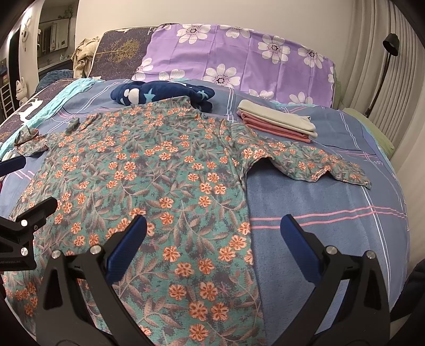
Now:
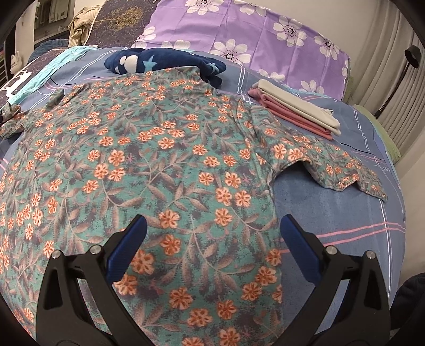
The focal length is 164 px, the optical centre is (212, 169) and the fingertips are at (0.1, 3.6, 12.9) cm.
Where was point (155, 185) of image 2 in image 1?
[157, 182]
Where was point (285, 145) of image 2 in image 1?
[252, 148]
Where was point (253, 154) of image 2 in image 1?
[229, 159]
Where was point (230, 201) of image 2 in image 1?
[210, 191]
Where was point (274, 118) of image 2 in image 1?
[250, 131]
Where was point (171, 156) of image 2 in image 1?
[168, 164]
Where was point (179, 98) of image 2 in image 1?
[174, 123]
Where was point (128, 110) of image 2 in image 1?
[135, 134]
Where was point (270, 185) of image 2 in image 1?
[242, 179]
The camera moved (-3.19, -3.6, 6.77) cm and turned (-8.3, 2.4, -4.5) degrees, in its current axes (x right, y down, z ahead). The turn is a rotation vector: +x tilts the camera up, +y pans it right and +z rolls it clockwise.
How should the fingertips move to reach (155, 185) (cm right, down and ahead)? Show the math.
Match in image 1: (157, 182)
Lens distortion: small
Corrected for the turn = (157, 182) rotated by (8.3, -2.4, 4.5) degrees = (149, 154)
Parallax in y = 154 - 185 = -31 px
Pixels from centre = 154 - 169 = -15 px
Depth = (focal length × move down - pixels from centre × move ahead) / parallax = (164 × (-3.6) - (-15) × 6.77) / (-31) = (-590.4 - (-101.55)) / (-31) = -488.85 / (-31) = 15.8 cm
Right of the camera ≈ -5.7 cm
Down from the camera ≈ 1.7 cm
From the fingertips = (right, down, depth) - fingertips = (-5.7, 1.7, 15.8) - (0.1, 3.6, 12.9) = (-5.8, -1.9, 2.9) cm
If I closed now, would that point be between the fingertips? no
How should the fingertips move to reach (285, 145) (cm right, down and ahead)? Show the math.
Match in image 1: (252, 148)
Lens distortion: too large to triangulate
Depth ≈ 18.2 cm
Right of the camera ≈ 8.9 cm
Down from the camera ≈ -2.8 cm
From the fingertips = (right, down, depth) - fingertips = (8.9, -2.8, 18.2) - (0.1, 3.6, 12.9) = (8.8, -6.4, 5.3) cm
If I closed now, would that point be between the fingertips? no
